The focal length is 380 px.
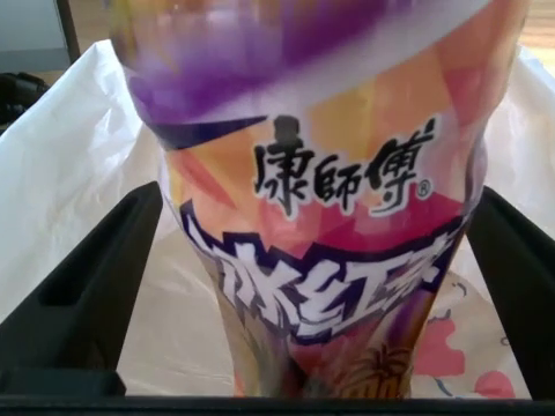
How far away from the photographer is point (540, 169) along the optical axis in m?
0.15

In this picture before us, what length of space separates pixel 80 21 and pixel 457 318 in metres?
0.36

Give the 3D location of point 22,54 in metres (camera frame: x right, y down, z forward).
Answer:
(-0.199, -0.120, 0.300)

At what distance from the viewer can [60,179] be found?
0.454 feet

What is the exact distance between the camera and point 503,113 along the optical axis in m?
0.15

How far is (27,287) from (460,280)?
193 millimetres

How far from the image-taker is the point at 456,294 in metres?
0.20

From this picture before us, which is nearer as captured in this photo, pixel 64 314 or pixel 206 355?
pixel 64 314

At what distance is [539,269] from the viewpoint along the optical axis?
0.08 meters

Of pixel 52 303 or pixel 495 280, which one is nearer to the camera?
pixel 52 303

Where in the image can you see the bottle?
(331, 231)

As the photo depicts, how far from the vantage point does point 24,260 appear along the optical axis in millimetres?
125

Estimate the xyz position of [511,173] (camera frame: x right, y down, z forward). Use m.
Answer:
(0.098, -0.014, 0.159)

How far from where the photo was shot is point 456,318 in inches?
7.68

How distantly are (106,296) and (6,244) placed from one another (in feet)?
0.20

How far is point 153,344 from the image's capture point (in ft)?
0.60

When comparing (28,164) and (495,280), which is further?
(28,164)

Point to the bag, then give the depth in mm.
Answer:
(17, 195), 125 mm
